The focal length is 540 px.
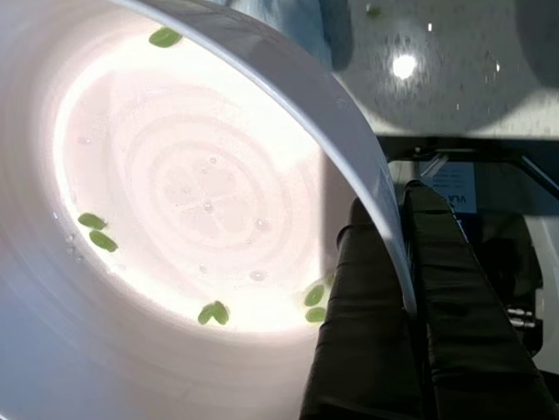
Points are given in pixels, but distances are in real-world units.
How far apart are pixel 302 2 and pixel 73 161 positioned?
168 millimetres

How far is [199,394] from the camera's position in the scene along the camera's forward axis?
0.17 metres

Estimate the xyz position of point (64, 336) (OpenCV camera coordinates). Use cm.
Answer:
(-6.3, 3.8, 16.8)

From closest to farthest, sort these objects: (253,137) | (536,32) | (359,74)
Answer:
(253,137) → (536,32) → (359,74)

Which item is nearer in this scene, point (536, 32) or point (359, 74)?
point (536, 32)

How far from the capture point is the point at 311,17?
0.943ft

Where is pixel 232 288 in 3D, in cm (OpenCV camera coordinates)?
(-1.4, 2.5, 17.2)

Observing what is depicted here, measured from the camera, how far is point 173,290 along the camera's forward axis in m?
0.18

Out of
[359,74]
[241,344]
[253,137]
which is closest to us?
[253,137]

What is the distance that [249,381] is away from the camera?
16.7 centimetres

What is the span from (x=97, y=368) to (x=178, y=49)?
9.7 centimetres

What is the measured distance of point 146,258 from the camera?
17.4 centimetres

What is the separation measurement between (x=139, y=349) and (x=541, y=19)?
0.22m

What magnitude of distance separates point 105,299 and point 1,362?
0.03 meters

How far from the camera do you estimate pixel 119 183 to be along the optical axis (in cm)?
16.2

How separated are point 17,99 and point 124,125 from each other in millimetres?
27

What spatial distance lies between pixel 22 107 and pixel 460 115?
0.676ft

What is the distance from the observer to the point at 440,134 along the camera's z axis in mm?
289

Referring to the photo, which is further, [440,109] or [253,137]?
[440,109]

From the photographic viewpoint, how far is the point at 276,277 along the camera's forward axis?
161 millimetres

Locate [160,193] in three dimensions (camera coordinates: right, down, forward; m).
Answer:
(-0.033, -0.004, 0.159)

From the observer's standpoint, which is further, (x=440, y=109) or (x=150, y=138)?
(x=440, y=109)

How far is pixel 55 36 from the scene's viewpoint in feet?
0.44
